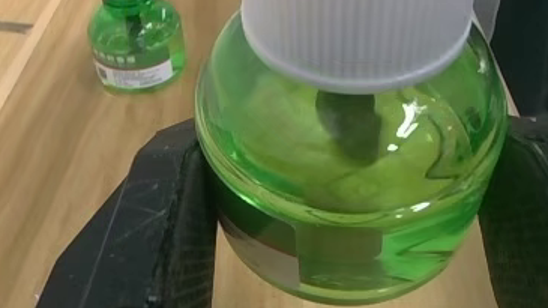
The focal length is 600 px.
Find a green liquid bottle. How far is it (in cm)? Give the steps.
Position in the image: (350, 199)
Edge pixels: (205, 155), (492, 171)
Apparent size = √((492 - 205)² + (171 - 155)²) = 287 px
True size ≈ 3.7 cm
Depth = focal length × true size / apparent size = 600 × 3.7 / 287 = 7.7 cm
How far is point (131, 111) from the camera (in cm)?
27.1
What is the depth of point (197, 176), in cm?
7.7
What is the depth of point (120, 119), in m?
0.268
